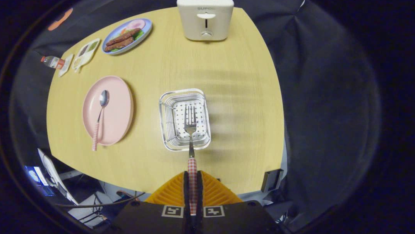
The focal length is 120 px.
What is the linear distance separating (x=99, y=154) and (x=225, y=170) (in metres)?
0.387

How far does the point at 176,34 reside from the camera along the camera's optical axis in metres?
0.299

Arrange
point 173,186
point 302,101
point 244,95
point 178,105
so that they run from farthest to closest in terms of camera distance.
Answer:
point 302,101 → point 244,95 → point 178,105 → point 173,186

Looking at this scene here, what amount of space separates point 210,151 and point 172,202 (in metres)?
0.211

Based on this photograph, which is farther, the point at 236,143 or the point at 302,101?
the point at 302,101

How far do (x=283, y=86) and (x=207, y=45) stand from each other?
680mm

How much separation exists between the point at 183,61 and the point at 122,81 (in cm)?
17.1

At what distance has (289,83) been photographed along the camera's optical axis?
661 millimetres

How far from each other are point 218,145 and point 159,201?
21.9cm

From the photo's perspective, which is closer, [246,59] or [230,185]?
[230,185]

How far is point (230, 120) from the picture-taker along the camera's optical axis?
288mm

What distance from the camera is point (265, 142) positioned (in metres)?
0.287

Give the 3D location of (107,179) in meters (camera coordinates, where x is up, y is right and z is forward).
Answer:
(-0.242, -0.330, 0.257)

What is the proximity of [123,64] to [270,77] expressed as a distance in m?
0.437

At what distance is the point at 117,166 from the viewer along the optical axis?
0.265m

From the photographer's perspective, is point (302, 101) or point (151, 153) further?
point (302, 101)

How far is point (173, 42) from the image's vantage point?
0.973 ft

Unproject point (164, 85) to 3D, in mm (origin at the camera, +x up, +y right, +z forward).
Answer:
(91, -106, 288)

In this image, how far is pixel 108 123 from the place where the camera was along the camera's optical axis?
0.877 feet

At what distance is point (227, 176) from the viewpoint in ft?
0.895

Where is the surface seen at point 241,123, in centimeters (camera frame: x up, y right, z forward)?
(-1.7, 8.0, 28.8)

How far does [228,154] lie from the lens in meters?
0.279

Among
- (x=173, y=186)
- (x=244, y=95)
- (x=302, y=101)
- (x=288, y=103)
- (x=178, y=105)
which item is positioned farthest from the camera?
(x=288, y=103)
